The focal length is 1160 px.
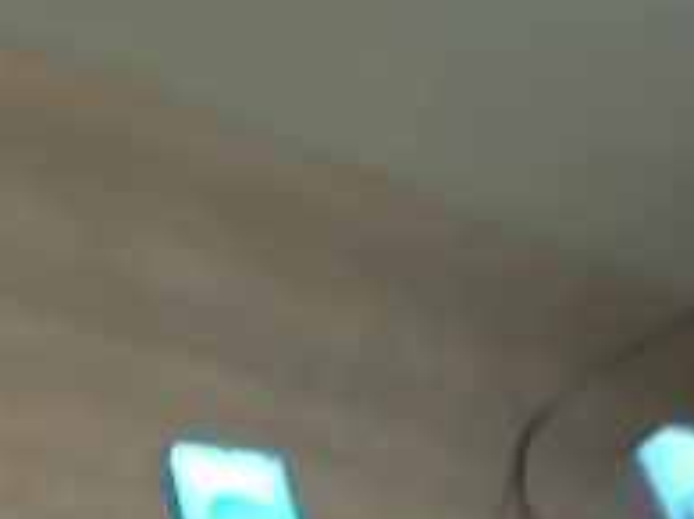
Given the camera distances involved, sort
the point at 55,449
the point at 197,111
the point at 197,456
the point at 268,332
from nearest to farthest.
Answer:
the point at 55,449, the point at 197,456, the point at 268,332, the point at 197,111

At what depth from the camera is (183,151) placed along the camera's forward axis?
77.5 cm

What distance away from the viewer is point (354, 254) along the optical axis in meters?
0.81

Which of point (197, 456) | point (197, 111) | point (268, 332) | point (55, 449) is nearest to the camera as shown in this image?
point (55, 449)

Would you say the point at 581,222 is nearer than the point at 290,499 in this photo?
No

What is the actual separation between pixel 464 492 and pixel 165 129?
11.90 inches

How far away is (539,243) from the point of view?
3.147 feet

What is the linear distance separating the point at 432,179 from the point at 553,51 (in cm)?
12.6

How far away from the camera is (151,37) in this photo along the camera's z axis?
0.77m

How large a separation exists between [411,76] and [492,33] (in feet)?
0.19

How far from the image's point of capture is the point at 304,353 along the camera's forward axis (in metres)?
0.70

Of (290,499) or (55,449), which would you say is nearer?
(55,449)

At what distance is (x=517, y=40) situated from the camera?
2.727ft

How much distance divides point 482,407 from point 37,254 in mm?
303

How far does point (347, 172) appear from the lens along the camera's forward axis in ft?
2.87

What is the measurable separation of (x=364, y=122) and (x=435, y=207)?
98 mm

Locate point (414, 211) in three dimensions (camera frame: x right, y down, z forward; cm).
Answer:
(4.4, -3.5, 88.8)

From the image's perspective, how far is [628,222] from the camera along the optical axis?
96.8 cm

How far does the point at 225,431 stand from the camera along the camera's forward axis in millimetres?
617

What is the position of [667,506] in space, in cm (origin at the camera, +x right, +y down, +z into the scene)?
(19.6, 15.8, 80.2)

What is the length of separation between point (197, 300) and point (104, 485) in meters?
0.16

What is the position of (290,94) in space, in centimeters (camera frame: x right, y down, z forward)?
(-4.2, -11.5, 82.5)
